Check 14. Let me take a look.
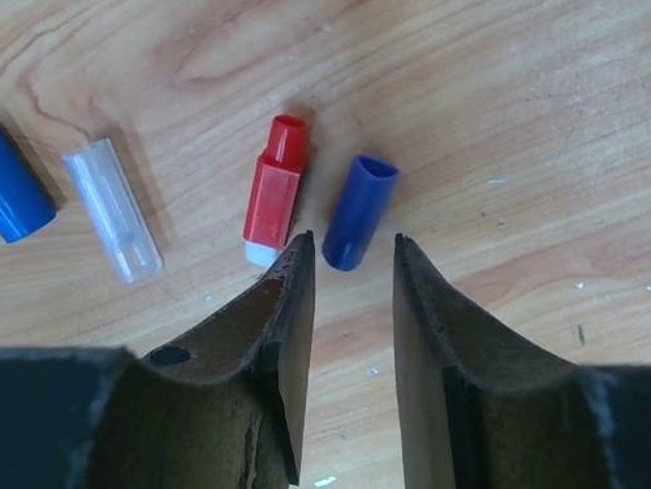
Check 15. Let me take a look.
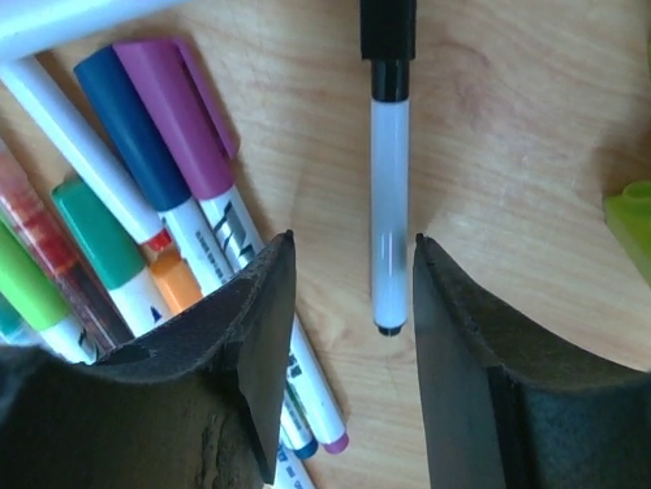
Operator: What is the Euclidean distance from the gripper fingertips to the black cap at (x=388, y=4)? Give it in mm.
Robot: 63mm
